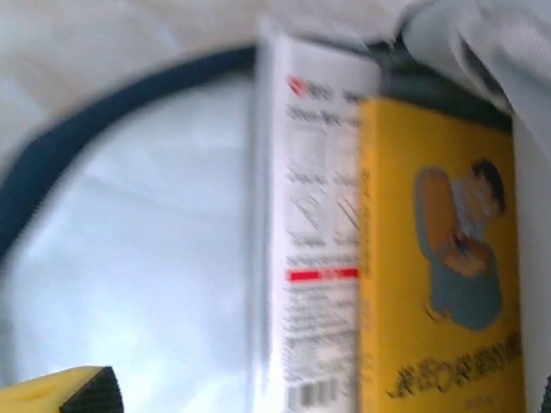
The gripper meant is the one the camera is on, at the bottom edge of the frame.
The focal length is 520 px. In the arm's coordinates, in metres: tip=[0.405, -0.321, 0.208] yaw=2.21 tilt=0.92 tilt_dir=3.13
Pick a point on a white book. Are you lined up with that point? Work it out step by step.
White book: at (304, 270)
Where the gripper would land if lowered straight down: (86, 354)
Offset right in the picture ≈ 0.098 m
Offset up in the picture ≈ 0.043 m
Picture right, in the arm's axes = (cos(yaw), sin(yaw)) = (cos(2.21), sin(2.21)) = (-0.597, 0.803)
Picture up, in the arm's axes = (-sin(yaw), cos(yaw)) = (-0.803, -0.597)
Move = offset right × picture right + offset up × picture up = 0.098 × (-0.597, 0.803) + 0.043 × (-0.803, -0.597) = (-0.093, 0.053) m
Goal = tip + move = (0.405, -0.321) + (-0.093, 0.053) = (0.312, -0.268) m
Length of the move = √((-0.093)² + 0.053²) = 0.107 m
Lined up (within 0.02 m)? 0.107 ≥ 0.02, so no
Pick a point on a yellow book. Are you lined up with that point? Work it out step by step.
Yellow book: at (442, 296)
Where the gripper would land if lowered straight down: (86, 354)
Offset right in the picture ≈ 0.176 m
Offset up in the picture ≈ 0.031 m
Picture right, in the arm's axes = (cos(yaw), sin(yaw)) = (cos(2.21), sin(2.21)) = (-0.597, 0.803)
Picture up, in the arm's axes = (-sin(yaw), cos(yaw)) = (-0.803, -0.597)
Move = offset right × picture right + offset up × picture up = 0.176 × (-0.597, 0.803) + 0.031 × (-0.803, -0.597) = (-0.130, 0.123) m
Goal = tip + move = (0.405, -0.321) + (-0.130, 0.123) = (0.275, -0.198) m
Length of the move = √((-0.130)² + 0.123²) = 0.179 m
Lined up (within 0.02 m)? 0.179 ≥ 0.02, so no
